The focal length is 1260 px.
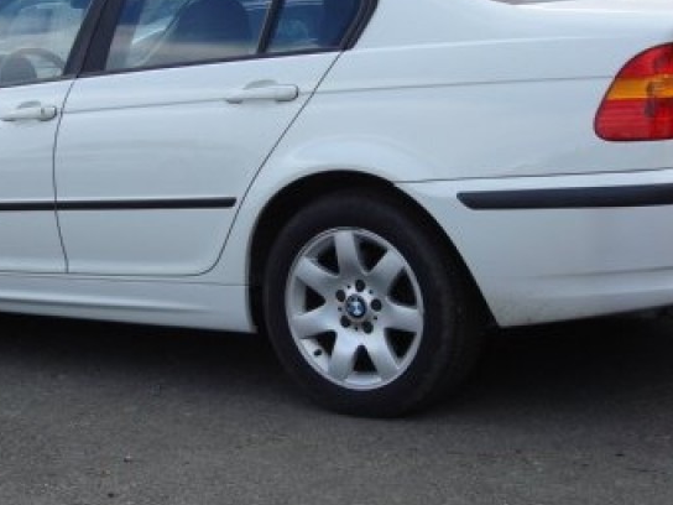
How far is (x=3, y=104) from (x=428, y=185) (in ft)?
6.10

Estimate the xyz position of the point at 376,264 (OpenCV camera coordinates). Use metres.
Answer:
(0.12, 0.04, 3.97)

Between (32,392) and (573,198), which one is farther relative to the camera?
(32,392)

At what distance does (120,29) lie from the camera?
15.1 feet

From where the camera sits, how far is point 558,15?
3.72 m

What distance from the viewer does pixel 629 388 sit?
171 inches

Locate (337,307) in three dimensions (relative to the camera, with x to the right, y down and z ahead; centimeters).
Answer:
(0, 18, 408)

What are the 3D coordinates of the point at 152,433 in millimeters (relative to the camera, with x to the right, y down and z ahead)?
(-609, 601, 4167)

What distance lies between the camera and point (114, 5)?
463cm

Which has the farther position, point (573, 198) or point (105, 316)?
point (105, 316)

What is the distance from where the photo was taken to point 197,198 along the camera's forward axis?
14.0 ft

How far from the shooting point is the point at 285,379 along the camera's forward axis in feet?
15.4

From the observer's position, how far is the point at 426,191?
12.5 feet

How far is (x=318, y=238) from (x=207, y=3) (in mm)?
991

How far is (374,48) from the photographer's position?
3.95 m

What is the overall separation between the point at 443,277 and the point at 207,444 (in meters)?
0.93

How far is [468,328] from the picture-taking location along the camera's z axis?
12.9 ft

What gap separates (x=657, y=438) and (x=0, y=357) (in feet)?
9.04

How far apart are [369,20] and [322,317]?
38.0 inches

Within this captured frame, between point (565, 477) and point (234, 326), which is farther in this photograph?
point (234, 326)

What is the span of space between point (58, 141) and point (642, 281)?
2140 mm
